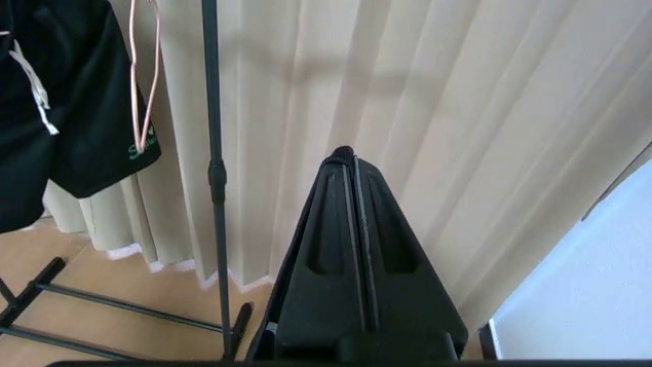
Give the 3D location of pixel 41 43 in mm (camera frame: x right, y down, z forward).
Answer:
(-507, -250, 586)

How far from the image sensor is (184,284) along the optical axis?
1.306m

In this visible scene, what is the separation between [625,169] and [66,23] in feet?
3.888

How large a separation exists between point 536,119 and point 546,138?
62mm

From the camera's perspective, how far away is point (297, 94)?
0.773 metres

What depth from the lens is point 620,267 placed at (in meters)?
0.734

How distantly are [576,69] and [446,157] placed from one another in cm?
30.6

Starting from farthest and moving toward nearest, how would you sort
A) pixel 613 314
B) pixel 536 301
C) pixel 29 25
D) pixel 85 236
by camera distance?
pixel 85 236
pixel 536 301
pixel 613 314
pixel 29 25

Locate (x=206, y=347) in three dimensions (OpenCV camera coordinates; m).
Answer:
(-0.409, 0.567, 1.134)

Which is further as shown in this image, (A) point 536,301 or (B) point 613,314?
(A) point 536,301

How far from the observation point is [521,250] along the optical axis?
950 millimetres

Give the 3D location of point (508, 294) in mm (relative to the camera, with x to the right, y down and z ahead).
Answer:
(589, 357, 1056)

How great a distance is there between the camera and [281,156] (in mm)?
903

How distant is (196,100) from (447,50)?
0.594 m

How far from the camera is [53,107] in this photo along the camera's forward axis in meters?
0.653

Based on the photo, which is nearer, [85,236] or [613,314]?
[613,314]

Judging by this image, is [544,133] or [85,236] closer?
[544,133]

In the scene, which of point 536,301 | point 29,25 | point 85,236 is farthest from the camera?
point 85,236

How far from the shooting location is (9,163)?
0.647 meters

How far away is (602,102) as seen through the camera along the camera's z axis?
2.238 ft

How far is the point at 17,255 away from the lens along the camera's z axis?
1309 mm

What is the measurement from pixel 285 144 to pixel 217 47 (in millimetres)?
335

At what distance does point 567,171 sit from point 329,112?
57.9cm
